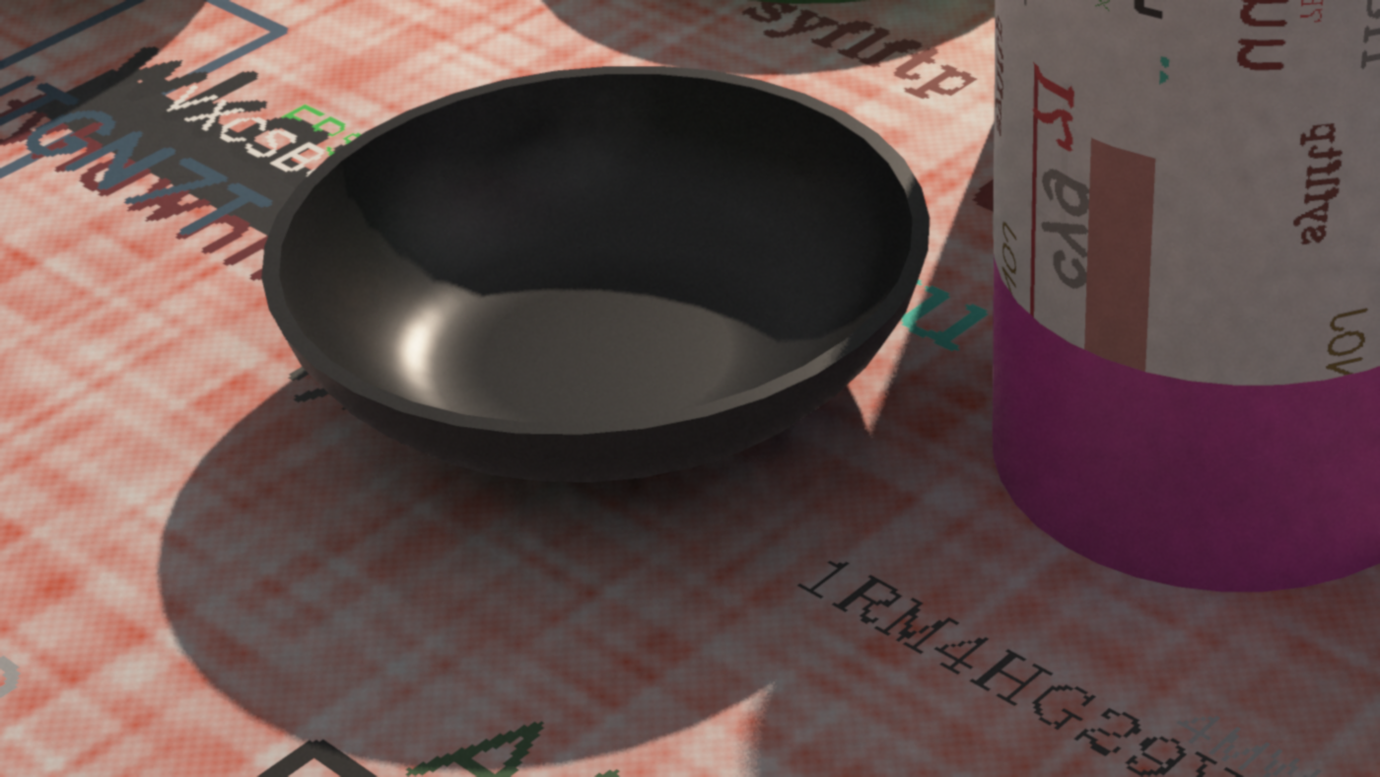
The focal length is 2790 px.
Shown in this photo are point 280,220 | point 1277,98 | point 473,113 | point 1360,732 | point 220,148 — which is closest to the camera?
point 1277,98

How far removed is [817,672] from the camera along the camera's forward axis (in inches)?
16.70

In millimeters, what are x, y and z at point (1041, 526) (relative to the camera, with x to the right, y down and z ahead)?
(56, 22, 448)

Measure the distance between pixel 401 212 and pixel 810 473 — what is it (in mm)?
96

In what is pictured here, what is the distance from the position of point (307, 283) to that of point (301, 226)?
11mm

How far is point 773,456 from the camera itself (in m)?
0.468

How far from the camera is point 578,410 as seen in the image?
18.70 inches

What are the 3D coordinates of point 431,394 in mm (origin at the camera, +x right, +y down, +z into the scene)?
(-45, 1, 480)

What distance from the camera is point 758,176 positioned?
51.1cm

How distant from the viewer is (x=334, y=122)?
566 mm

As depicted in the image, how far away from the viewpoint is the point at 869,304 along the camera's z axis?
1.564ft

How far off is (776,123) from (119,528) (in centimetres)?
13.9

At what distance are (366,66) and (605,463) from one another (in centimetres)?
17.7

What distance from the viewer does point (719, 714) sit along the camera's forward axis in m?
0.418

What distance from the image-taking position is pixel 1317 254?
0.397 metres

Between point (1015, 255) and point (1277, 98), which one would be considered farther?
point (1015, 255)

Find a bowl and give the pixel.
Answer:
(597, 269)

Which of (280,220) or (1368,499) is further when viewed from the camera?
(280,220)
